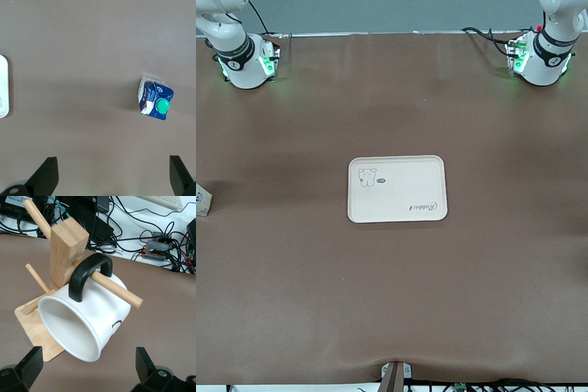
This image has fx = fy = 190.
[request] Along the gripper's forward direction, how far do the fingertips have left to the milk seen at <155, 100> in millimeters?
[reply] 279
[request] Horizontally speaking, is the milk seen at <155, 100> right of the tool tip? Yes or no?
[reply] Yes.
